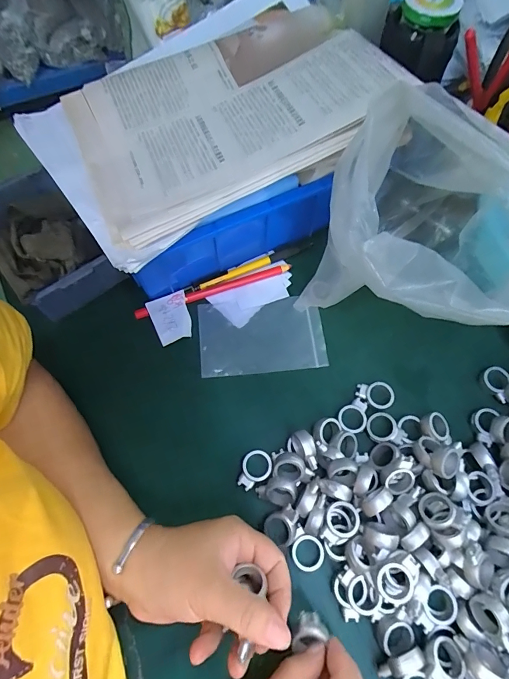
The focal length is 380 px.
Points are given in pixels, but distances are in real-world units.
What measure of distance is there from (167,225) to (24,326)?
13.8cm

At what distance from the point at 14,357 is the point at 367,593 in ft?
1.035

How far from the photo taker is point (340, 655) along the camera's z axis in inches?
9.63

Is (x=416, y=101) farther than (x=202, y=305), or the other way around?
(x=202, y=305)

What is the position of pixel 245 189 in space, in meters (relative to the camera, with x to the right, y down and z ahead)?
(-0.007, -0.124, 0.310)

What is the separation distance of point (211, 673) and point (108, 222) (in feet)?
1.196

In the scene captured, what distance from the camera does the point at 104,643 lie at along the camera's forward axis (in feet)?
0.761

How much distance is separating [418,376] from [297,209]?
0.202 metres

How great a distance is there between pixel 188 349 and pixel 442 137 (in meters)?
0.277

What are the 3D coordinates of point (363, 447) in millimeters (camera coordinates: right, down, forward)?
(98, 97, 336)

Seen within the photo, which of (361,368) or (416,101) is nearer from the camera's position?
(416,101)

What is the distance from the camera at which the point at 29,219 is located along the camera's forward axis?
0.404 meters

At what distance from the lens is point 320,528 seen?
29.1 centimetres

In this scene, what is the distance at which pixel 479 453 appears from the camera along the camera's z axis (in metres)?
0.320

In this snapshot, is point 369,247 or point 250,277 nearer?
point 369,247

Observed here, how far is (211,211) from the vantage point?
12.28 inches

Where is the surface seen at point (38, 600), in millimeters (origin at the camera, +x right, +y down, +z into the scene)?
(-112, 136, 198)

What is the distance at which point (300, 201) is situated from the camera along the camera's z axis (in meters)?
0.351

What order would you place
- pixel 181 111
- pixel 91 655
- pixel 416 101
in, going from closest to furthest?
pixel 91 655 < pixel 416 101 < pixel 181 111

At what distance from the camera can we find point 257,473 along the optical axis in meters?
0.325

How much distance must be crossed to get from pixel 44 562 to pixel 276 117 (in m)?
0.367

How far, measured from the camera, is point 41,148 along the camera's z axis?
1.317 ft

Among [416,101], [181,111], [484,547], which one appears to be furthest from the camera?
[181,111]
